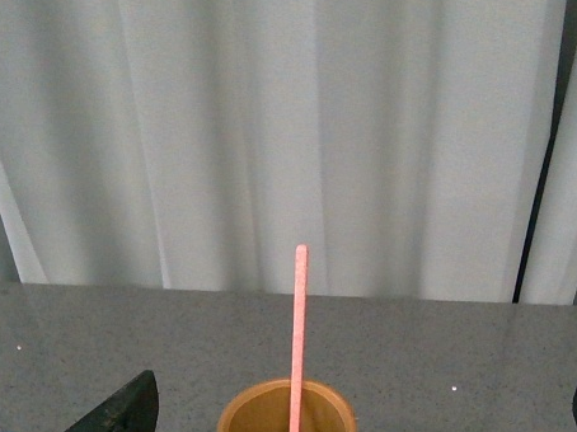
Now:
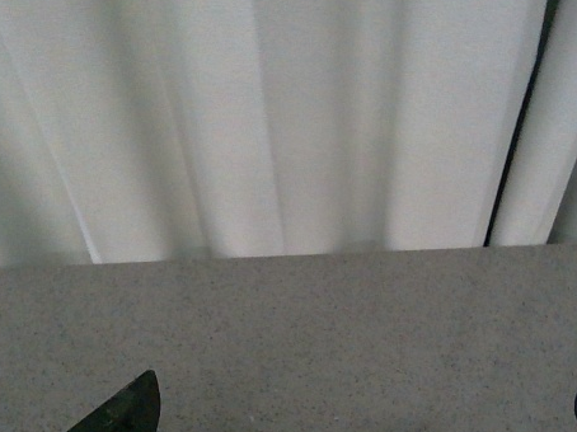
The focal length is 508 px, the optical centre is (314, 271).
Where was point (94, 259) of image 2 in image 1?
[165, 285]
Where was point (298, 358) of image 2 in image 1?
[328, 371]
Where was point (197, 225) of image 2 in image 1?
[255, 265]
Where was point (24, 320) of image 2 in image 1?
[101, 323]
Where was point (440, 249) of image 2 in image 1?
[469, 301]
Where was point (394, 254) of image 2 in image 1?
[426, 302]
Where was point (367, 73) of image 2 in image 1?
[406, 138]
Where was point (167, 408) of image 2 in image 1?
[208, 395]
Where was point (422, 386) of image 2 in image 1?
[440, 402]
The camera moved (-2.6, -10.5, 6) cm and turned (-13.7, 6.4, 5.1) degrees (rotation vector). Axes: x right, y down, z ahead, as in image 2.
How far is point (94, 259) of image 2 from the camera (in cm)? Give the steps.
In image 1: (165, 285)
Lens distortion: small
Corrected for the turn = (165, 285) rotated by (13.7, -6.4, -5.1) degrees = (94, 177)
Parallax in y = 177 − 259 = -82 px
Pixels from centre = 177 − 271 = -94 px
Depth = (focal length × move down − pixels from centre × move ahead) / parallax = (508 × (-10.5) − (-94) × 6) / (-82) = (-5334 − (-564)) / (-82) = -4770 / (-82) = 58.2 cm
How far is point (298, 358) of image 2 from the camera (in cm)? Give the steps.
In image 1: (328, 371)
Lens distortion: small
Corrected for the turn = (328, 371) rotated by (13.7, -6.4, -5.1) degrees = (275, 249)
Parallax in y = 249 − 358 = -109 px
Pixels from centre = 249 − 271 = -22 px
Depth = (focal length × move down − pixels from centre × move ahead) / parallax = (508 × (-10.5) − (-22) × 6) / (-109) = (-5334 − (-132)) / (-109) = -5202 / (-109) = 47.7 cm
